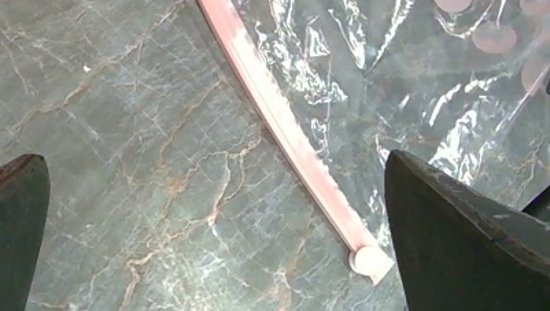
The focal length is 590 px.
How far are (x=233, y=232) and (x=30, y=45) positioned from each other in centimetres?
14.6

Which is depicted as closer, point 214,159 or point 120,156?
point 120,156

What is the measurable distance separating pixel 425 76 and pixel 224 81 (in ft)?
0.486

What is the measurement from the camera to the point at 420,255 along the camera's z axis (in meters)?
0.129

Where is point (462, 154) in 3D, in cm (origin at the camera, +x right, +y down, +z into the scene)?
(12.4, -0.2, 40.9)

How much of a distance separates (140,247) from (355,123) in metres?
0.153

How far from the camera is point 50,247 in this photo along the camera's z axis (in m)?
0.282

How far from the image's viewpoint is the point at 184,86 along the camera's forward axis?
1.072 feet

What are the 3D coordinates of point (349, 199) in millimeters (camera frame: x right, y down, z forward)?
(43, 25, 363)

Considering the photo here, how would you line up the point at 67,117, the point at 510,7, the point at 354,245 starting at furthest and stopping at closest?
the point at 510,7 > the point at 354,245 > the point at 67,117

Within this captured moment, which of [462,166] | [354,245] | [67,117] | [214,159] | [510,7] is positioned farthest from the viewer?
[510,7]

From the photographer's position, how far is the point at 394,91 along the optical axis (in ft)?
1.289

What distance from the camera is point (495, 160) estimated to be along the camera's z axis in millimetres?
422

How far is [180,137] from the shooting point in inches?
12.64

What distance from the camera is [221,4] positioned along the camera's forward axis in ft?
1.114

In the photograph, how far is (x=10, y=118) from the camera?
282 millimetres

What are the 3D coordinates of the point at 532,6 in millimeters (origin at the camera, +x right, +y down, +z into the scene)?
(188, -110, 443)

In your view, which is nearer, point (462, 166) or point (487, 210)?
point (487, 210)

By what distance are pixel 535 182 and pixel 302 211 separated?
188mm

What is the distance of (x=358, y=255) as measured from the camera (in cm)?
35.7

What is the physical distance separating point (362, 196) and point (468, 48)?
0.144 metres

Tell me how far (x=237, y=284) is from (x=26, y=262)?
7.89 inches
